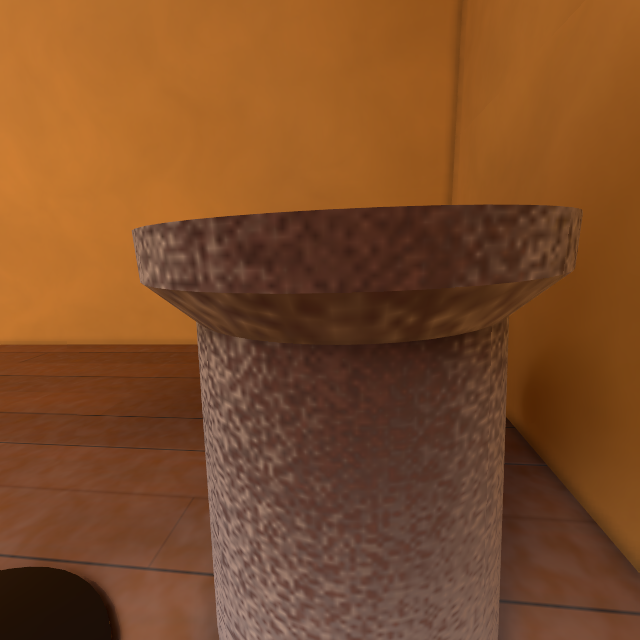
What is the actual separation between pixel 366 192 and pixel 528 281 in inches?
50.74

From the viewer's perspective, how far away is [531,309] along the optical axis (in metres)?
0.722

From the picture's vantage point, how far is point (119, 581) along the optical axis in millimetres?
464

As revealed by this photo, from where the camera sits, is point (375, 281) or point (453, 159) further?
point (453, 159)

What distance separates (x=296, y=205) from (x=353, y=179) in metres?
0.266

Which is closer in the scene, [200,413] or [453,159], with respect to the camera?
[200,413]

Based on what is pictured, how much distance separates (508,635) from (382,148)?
56.09 inches

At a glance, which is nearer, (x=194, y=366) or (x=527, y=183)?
(x=527, y=183)

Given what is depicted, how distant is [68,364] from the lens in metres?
1.392

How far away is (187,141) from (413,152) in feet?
3.171

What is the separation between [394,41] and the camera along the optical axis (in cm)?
122.2

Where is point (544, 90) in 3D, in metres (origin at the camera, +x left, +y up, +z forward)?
(-0.465, 0.475, 0.663)

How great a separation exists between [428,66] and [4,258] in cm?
216.4

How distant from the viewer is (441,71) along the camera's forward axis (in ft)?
4.025

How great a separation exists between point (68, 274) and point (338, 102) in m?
1.520

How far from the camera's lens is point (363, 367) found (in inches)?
8.28

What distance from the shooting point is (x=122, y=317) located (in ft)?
5.343

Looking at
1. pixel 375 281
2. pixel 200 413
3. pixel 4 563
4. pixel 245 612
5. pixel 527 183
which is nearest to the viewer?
pixel 375 281

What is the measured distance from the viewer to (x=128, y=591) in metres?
0.450

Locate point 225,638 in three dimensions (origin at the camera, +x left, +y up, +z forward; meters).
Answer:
(0.099, -0.333, 0.335)

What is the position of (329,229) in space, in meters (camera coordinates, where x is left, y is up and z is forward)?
(-0.005, 0.043, 0.154)

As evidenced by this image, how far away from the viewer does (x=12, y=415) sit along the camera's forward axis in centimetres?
96.3

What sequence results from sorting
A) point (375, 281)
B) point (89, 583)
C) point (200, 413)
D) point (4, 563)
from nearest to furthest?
point (375, 281)
point (89, 583)
point (4, 563)
point (200, 413)
